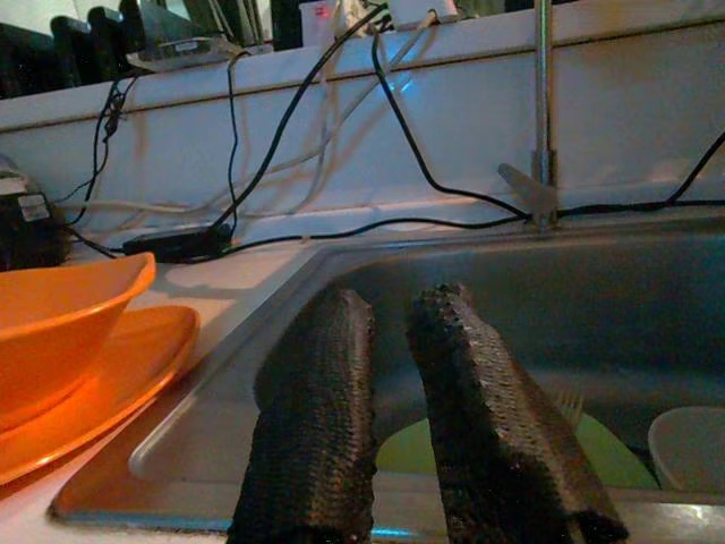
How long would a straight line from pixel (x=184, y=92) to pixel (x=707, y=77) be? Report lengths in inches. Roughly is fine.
Around 24 in.

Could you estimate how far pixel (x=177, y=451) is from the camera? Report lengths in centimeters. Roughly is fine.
Approximately 20 cm.

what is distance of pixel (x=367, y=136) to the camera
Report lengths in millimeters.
567 mm or so.

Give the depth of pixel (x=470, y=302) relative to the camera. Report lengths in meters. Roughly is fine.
It's about 0.09 m away.

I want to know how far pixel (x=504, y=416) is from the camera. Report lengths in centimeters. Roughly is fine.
Estimated at 6 cm.

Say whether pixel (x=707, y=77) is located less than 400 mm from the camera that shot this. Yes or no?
no

